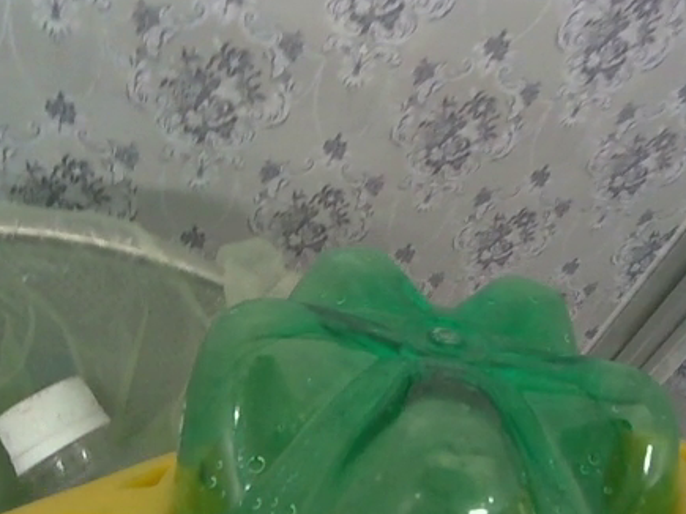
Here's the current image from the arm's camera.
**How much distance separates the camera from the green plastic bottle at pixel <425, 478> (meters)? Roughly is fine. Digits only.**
0.07

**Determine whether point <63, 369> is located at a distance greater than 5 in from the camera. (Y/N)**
Y

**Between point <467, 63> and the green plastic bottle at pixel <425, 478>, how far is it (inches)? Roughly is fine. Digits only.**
9

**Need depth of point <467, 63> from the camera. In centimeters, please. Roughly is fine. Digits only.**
27

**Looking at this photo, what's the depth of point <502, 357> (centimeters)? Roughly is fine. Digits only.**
8

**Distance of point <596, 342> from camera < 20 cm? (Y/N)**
N

